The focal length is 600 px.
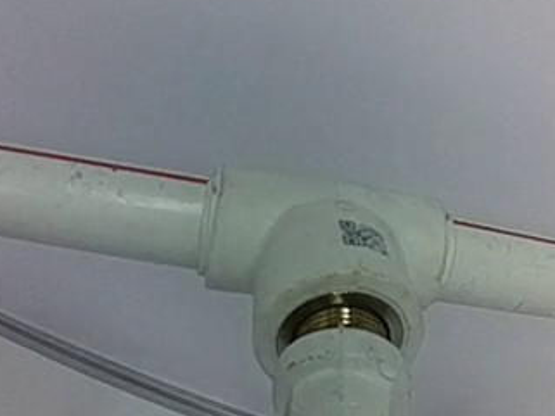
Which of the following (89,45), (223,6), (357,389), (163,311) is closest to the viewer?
(357,389)

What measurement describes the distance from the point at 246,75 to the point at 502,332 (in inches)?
13.04

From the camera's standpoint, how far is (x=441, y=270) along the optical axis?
0.154 meters

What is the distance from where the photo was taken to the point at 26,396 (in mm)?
579

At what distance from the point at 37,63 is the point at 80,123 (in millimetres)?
79

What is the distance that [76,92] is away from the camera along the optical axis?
1.837 ft

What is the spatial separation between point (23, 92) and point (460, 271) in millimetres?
545

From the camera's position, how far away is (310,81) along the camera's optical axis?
0.494m

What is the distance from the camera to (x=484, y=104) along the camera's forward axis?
0.460 meters

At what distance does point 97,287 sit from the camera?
0.634 meters

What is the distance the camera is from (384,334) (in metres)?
0.118

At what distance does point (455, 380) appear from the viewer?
1.813 feet

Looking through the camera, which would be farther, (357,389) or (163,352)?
(163,352)

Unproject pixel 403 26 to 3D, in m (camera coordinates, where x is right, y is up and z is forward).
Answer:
(0.100, 0.147, 0.457)

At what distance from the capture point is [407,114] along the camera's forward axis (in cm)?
48.1

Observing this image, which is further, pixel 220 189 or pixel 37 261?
pixel 37 261

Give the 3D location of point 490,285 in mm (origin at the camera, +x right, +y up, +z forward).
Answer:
(59, -22, 159)

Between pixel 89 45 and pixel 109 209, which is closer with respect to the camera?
pixel 109 209

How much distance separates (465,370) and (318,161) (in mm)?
248

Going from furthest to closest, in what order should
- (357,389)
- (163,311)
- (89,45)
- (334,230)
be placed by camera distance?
(163,311) → (89,45) → (334,230) → (357,389)

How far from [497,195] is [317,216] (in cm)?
38.4

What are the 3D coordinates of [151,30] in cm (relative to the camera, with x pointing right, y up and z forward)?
(-11.6, 16.0, 51.7)

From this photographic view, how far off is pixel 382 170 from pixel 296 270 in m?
0.390
